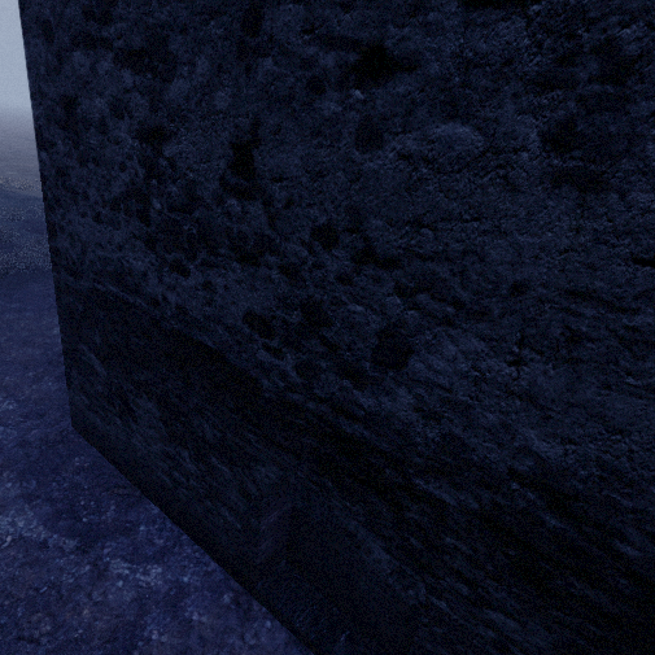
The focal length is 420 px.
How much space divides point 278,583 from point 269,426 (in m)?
1.90

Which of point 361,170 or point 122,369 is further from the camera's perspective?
point 122,369

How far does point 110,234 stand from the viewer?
12.2ft

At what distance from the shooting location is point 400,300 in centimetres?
214

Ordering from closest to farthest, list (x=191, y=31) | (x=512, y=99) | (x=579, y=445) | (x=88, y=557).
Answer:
(x=512, y=99) → (x=579, y=445) → (x=191, y=31) → (x=88, y=557)

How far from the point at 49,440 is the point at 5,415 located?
2.96 feet

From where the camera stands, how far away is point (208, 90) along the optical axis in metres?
2.55

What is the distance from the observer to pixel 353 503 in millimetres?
2753

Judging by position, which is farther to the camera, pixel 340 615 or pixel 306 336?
pixel 340 615

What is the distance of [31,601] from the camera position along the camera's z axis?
3582mm

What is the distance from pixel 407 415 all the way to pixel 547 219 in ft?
3.93

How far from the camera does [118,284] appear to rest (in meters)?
3.85

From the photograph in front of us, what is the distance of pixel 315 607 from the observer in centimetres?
377

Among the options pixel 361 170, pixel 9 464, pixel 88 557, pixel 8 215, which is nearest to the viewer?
pixel 361 170

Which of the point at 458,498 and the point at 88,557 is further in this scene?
the point at 88,557

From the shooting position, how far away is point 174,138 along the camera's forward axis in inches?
113

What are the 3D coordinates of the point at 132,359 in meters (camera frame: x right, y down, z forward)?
(-1.91, 0.32, 4.04)

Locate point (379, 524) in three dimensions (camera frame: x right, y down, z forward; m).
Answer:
(0.33, 1.27, 2.66)

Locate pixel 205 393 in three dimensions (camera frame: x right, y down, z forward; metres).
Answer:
(-1.02, 0.55, 3.44)

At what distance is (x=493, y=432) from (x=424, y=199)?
3.83 feet

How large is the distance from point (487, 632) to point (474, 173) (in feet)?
8.21

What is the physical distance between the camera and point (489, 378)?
6.48 ft

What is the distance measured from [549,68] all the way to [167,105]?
2358mm
